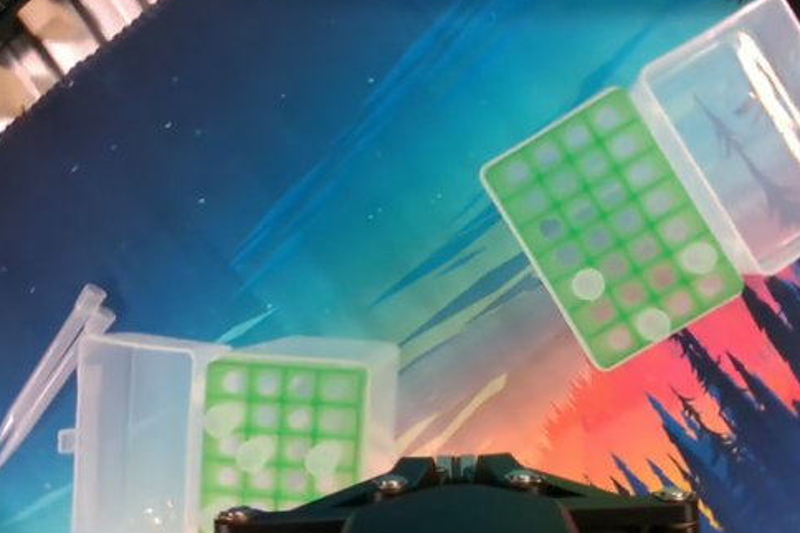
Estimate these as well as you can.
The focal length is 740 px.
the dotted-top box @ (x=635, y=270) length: 12.2cm
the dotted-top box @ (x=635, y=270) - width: 8.4cm
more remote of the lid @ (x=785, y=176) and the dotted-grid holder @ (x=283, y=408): the lid
